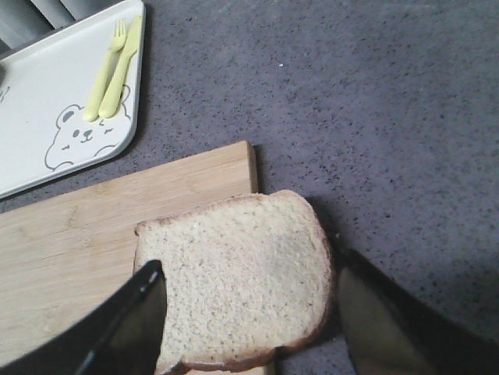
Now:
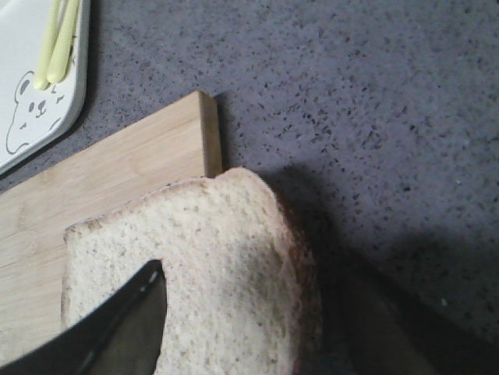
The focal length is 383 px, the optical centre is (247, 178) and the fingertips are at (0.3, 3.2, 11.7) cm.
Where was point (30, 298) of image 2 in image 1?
[83, 281]
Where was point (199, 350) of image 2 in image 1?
[257, 300]
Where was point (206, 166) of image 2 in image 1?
[251, 190]
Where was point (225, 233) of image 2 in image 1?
[276, 229]
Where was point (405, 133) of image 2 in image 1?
[386, 183]
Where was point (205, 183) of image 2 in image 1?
[261, 197]
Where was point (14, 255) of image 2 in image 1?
[63, 248]
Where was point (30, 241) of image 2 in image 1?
[82, 237]
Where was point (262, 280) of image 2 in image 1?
[303, 257]
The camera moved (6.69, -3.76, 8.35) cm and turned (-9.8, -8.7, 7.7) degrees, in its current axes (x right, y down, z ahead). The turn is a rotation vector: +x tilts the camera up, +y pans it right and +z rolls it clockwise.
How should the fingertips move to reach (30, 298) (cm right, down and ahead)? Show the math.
Same point in image 1: (83, 281)
Lens distortion: small
Without the rotation = (83, 281) rotated by (9.8, 8.7, -7.7) degrees = (162, 226)
Disparity in x = 162 - 30 = 132 px
Pixels from centre = 162 - 247 = -85 px
Depth = (focal length * move right - pixels from centre * move ahead) / disparity = (383 * 6.69 - (-85) * 8.35) / 132 = (2562.27 - (-709.75)) / 132 = 3272.02 / 132 = 24.8 cm
Right of the camera: about -13.8 cm
Down from the camera: about 7.7 cm
Offset = (right, down, depth) - fingertips = (-13.8, 7.7, 24.8) - (0.3, 3.2, 11.7) = (-14.1, 4.5, 13.1) cm
Between the fingers? no
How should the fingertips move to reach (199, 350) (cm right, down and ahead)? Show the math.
Same point in image 1: (257, 300)
Lens distortion: small
Without the rotation = (257, 300) rotated by (9.8, 8.7, -7.7) degrees = (326, 226)
Disparity in x = 326 - 199 = 127 px
Pixels from centre = 326 - 247 = 79 px
Depth = (focal length * move right - pixels from centre * move ahead) / disparity = (383 * 6.69 - 79 * 8.35) / 127 = (2562.27 - 659.65) / 127 = 1902.62 / 127 = 15.0 cm
Right of the camera = (x - centre x) * depth / focal length = (199 - 247) * 15.0 / 383 = -1.9 cm
Down from the camera = (y - centre y) * depth / focal length = (350 - 178) * 15.0 / 383 = 6.7 cm
Offset = (right, down, depth) - fingertips = (-1.9, 6.7, 15.0) - (0.3, 3.2, 11.7) = (-2.2, 3.5, 3.3) cm
Between the fingers? no
